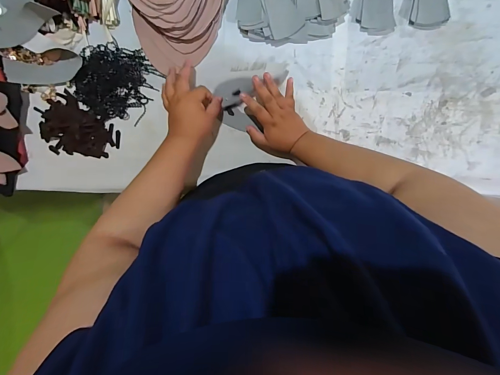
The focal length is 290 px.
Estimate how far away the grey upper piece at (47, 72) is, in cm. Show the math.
Edge pixels: (3, 69), (81, 66)
True span ≈ 16.5 cm
Apparent span = √((81 − 3)² + (69 − 66)²) = 78 px
Depth = focal length × true span ÷ apparent span = 290 × 16.5 ÷ 78 = 61.3 cm
